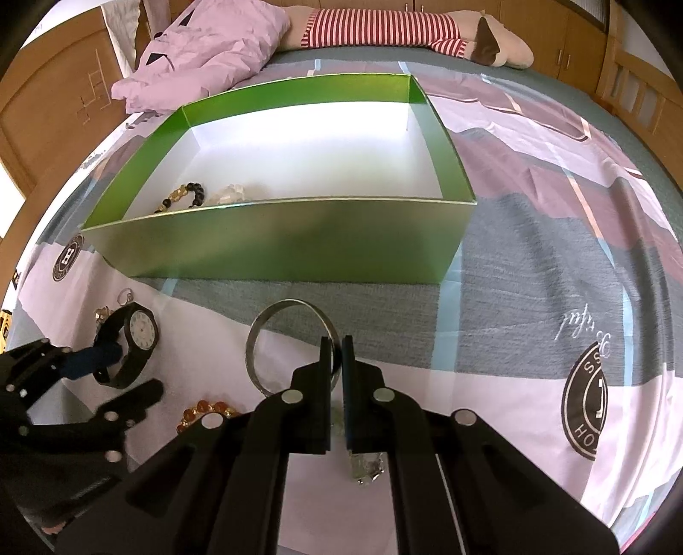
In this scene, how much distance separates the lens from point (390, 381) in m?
0.137

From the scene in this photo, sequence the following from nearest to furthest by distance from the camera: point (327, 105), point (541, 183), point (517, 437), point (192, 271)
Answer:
1. point (517, 437)
2. point (192, 271)
3. point (541, 183)
4. point (327, 105)

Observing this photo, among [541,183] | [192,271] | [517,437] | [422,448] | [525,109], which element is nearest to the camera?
[422,448]

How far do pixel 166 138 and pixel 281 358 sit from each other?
274mm

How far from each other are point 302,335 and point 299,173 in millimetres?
156

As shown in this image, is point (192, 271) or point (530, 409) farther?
point (192, 271)

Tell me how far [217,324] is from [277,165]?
0.558 ft

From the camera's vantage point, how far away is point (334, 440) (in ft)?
0.401

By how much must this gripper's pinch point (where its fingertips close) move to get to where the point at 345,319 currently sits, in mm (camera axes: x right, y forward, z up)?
(4, 30, 12)

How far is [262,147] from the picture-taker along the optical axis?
26.9cm

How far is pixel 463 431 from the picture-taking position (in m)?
0.060

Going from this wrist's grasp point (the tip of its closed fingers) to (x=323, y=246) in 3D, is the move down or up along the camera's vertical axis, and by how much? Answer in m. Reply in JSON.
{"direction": "up", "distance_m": 0.053}

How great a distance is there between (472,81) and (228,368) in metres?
0.626

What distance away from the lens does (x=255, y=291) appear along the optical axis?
17.4 cm

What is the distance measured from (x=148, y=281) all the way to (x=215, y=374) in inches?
4.51

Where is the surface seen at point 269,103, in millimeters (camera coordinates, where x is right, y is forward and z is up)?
(-76, 241, 196)

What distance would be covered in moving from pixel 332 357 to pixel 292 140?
0.255 m

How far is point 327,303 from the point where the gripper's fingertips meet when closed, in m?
0.042

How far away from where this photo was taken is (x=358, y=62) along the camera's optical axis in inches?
17.79

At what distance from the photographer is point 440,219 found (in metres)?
0.113

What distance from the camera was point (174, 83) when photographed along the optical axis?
358mm

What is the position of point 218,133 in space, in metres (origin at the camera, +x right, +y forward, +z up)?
(-0.150, 0.271, 0.182)

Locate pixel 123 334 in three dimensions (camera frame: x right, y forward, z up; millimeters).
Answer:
(-178, 161, -46)

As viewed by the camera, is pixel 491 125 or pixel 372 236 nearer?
pixel 372 236

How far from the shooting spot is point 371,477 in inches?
4.23

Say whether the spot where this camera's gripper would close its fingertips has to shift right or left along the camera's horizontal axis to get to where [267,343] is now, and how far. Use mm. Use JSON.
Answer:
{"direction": "left", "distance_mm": 44}

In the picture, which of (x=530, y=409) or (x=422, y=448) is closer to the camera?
(x=422, y=448)
